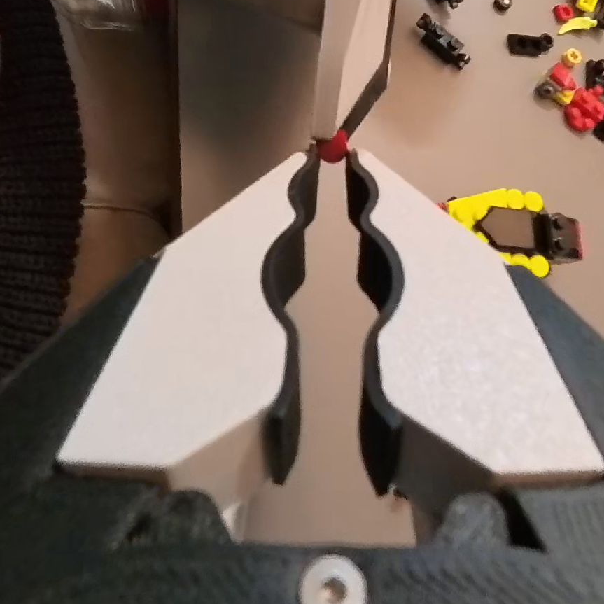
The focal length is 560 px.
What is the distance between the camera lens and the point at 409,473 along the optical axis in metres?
0.077

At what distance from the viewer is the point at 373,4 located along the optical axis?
0.407 feet

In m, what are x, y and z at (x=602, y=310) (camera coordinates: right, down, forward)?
(0.125, 0.002, 0.228)

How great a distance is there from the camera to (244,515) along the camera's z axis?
0.179m

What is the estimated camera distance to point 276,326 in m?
0.084

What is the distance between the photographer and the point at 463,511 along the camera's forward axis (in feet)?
0.207

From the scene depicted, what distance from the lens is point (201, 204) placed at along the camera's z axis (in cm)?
18.5

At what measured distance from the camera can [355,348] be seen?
196 millimetres

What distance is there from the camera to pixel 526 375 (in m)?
0.076

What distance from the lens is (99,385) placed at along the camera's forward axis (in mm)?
78

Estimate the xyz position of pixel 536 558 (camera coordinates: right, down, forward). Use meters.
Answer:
(0.022, 0.023, 0.056)
